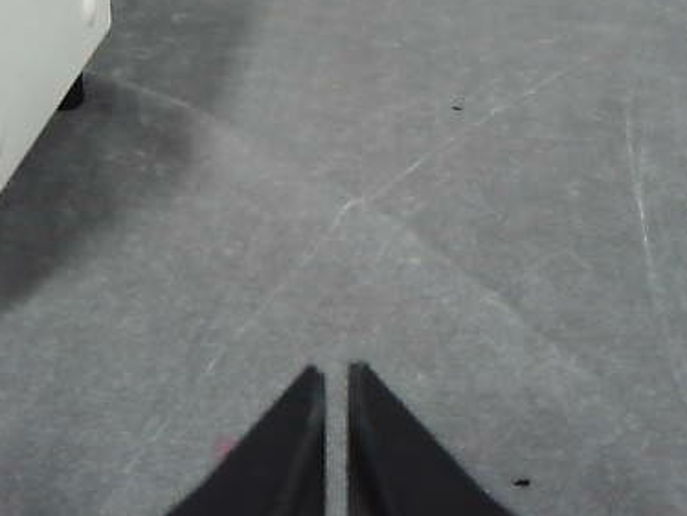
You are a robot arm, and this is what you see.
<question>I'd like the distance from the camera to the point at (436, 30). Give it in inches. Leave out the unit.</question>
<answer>20.6</answer>
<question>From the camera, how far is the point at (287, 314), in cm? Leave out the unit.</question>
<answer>30.4</answer>
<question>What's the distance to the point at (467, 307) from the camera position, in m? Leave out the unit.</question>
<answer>0.315</answer>
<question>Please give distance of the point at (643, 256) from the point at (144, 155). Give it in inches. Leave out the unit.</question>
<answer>8.9</answer>
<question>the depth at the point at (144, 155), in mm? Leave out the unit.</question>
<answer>381</answer>
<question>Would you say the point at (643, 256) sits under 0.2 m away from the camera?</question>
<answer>Nope</answer>
